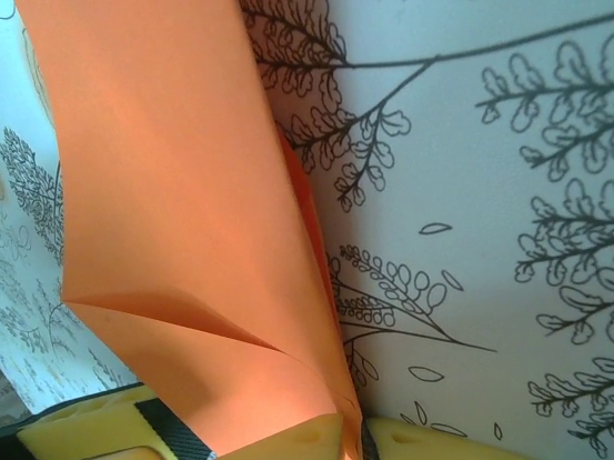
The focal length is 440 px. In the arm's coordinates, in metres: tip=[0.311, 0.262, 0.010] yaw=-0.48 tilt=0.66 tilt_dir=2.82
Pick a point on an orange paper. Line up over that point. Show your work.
Orange paper: at (173, 167)
Spot straight below the gripper: (359, 431)
Gap right in the picture ≈ -0.041 m
Gap up in the picture ≈ 0.052 m
Picture right, in the arm's axes = (cos(yaw), sin(yaw)) = (cos(-0.48), sin(-0.48)) = (0.887, -0.462)
Picture up, in the arm's axes = (-sin(yaw), cos(yaw)) = (0.462, 0.887)
Move = gap right * picture right + gap up * picture up = -0.041 * (0.887, -0.462) + 0.052 * (0.462, 0.887) = (-0.012, 0.065) m
Goal = tip + move = (0.311, 0.262) + (-0.012, 0.065) = (0.299, 0.327) m
Length of the move = sqrt((-0.012)^2 + 0.065^2) = 0.066 m
Lined up to begin with (within 0.02 m)? 0.066 >= 0.02, so no
